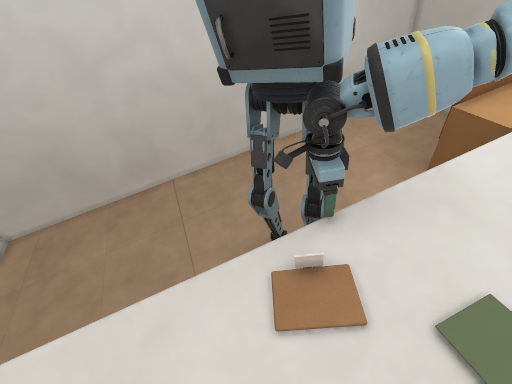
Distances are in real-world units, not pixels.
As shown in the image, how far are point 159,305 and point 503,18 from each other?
0.630m

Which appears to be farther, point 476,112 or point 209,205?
point 209,205

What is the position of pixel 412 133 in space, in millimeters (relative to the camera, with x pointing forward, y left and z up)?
(1871, -1199, 448)

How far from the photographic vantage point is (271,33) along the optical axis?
0.556 metres

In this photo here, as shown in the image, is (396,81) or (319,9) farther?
(319,9)

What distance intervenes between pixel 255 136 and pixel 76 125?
4.181 ft

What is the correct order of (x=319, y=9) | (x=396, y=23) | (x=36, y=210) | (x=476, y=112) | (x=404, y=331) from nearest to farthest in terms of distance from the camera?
(x=404, y=331)
(x=319, y=9)
(x=476, y=112)
(x=36, y=210)
(x=396, y=23)

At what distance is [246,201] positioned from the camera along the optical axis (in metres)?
1.650

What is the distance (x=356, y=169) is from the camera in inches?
66.60

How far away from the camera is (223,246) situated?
1420 millimetres

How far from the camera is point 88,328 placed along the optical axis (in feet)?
1.431

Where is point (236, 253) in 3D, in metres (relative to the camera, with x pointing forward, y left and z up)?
(1.371, 0.110, -0.345)

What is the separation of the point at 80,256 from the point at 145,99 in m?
1.078

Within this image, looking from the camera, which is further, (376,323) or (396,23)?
(396,23)

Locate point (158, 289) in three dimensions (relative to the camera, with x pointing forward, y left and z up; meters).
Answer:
(1.294, 0.517, -0.517)

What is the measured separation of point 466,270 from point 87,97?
1.811m

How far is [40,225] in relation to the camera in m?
1.784

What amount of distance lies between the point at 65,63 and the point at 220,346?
5.305 ft

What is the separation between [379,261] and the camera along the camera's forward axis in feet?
1.424

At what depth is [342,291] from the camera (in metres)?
0.400

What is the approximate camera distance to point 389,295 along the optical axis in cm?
39.1

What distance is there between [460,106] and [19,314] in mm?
2572

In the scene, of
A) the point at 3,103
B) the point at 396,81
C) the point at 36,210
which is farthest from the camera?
the point at 36,210
